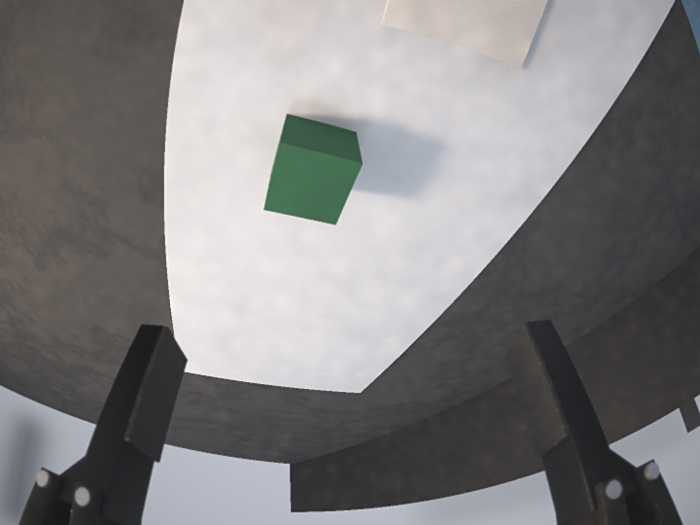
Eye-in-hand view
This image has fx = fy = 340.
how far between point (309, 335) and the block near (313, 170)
Around 245 millimeters.
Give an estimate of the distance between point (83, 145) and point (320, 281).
Estimated: 233 millimeters.
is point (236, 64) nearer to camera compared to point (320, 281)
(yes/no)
yes
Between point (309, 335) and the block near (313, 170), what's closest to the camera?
I'd say the block near (313, 170).
